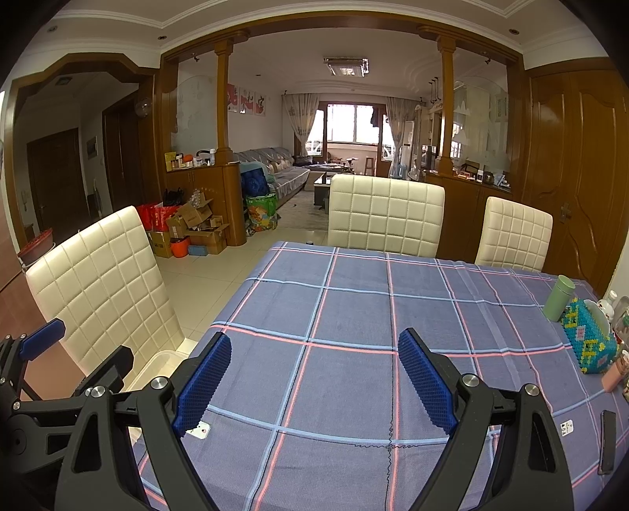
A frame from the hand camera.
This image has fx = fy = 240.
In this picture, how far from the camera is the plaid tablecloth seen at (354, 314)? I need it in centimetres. It's roughly 46.4 cm from the lens.
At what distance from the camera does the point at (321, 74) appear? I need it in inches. Its depth is about 140.9 in.
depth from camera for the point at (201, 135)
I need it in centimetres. About 210.6 cm from the camera.
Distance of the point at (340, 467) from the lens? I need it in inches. Maybe 8.4 in.
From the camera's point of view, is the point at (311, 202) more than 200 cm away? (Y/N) Y
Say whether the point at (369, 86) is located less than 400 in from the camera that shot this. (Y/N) Y
